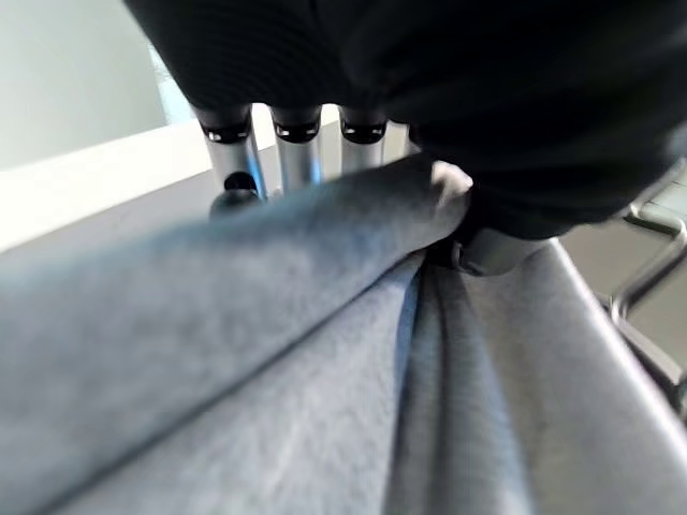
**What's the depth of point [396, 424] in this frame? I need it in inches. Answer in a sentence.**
The camera sees point [396, 424] at a depth of 2.7 in.

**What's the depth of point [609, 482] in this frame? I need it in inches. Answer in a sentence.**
The camera sees point [609, 482] at a depth of 2.6 in.

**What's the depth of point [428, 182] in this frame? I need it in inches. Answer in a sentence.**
The camera sees point [428, 182] at a depth of 3.5 in.

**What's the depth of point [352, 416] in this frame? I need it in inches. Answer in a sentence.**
The camera sees point [352, 416] at a depth of 2.5 in.

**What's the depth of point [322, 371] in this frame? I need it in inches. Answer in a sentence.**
The camera sees point [322, 371] at a depth of 2.6 in.

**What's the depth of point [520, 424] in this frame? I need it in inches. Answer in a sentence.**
The camera sees point [520, 424] at a depth of 3.0 in.

